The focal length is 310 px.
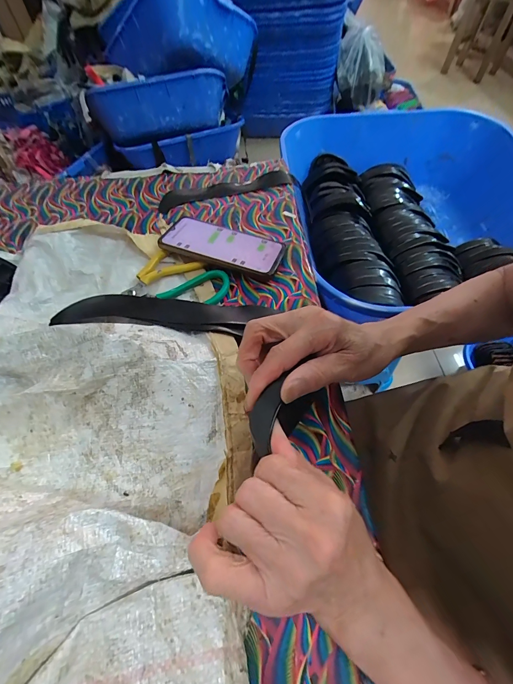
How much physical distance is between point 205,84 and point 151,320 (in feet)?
5.335

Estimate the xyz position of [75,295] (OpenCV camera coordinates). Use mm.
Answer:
(-234, -60, 401)

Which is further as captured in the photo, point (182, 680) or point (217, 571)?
point (182, 680)

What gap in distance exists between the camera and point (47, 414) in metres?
0.289

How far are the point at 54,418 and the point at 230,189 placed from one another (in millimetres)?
432

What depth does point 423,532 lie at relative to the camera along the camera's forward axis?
36.6 cm

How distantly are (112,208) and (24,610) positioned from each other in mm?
506

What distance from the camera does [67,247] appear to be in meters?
0.391

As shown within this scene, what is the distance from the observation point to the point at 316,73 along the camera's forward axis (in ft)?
6.488

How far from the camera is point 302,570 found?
16.0 cm

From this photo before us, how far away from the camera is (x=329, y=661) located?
215 mm

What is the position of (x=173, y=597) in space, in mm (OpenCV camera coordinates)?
(-59, 181, 219)

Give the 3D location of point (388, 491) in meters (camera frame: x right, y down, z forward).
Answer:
(0.165, 0.188, 0.390)

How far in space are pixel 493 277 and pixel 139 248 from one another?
44.0 centimetres

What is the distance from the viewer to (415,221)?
67.5 cm

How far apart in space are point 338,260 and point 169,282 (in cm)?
35.6

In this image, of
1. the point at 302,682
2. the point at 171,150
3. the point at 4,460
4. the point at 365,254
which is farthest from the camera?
the point at 171,150

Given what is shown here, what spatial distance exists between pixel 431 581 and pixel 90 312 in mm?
492

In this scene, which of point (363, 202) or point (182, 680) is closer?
point (182, 680)

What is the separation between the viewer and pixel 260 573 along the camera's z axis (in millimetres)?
165

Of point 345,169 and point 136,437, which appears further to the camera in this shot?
point 345,169

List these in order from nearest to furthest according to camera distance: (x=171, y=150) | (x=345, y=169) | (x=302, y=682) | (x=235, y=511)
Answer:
(x=235, y=511)
(x=302, y=682)
(x=345, y=169)
(x=171, y=150)

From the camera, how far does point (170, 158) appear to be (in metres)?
1.510
